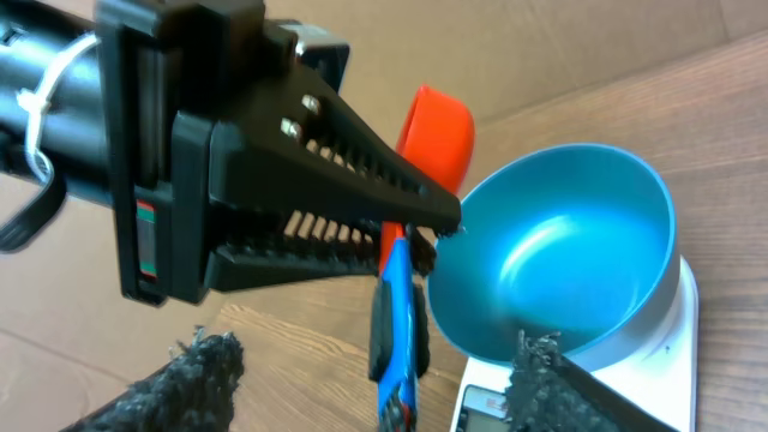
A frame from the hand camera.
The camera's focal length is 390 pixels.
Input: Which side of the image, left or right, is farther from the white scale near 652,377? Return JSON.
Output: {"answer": "left"}
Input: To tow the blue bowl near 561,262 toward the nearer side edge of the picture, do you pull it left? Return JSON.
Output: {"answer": "no"}
